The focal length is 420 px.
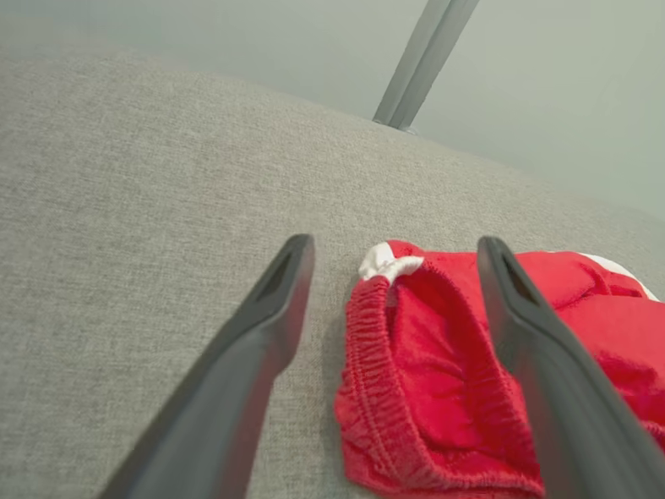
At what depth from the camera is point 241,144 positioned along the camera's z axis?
0.263m

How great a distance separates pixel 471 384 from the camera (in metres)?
0.155

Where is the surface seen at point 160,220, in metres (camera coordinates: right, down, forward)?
(-0.079, -0.014, 0.198)

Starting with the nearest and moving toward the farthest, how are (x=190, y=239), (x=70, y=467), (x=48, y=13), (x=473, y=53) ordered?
1. (x=70, y=467)
2. (x=190, y=239)
3. (x=48, y=13)
4. (x=473, y=53)

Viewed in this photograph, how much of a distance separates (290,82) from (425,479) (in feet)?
2.017

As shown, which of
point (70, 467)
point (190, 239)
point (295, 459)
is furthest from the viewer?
point (190, 239)

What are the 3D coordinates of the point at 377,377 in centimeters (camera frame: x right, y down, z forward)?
(1.6, 4.4, 14.3)

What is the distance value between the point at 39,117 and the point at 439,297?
217 mm

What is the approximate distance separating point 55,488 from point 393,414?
10.0 centimetres

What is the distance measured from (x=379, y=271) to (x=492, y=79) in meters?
0.632

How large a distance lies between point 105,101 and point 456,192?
0.249 m

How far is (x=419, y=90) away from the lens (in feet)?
2.217

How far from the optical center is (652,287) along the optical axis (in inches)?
13.43

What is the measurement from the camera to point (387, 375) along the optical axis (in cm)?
14.1

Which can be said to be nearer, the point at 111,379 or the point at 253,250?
the point at 111,379

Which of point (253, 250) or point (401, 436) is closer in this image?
point (401, 436)

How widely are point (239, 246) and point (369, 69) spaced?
0.525 m

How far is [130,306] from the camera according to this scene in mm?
166

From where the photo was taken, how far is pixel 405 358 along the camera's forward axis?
0.154 metres

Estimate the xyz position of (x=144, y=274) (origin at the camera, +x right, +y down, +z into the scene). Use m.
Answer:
(-0.075, 0.010, 0.176)

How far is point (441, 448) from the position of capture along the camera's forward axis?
0.148 metres

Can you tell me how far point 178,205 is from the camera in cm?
20.8

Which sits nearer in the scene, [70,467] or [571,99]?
[70,467]
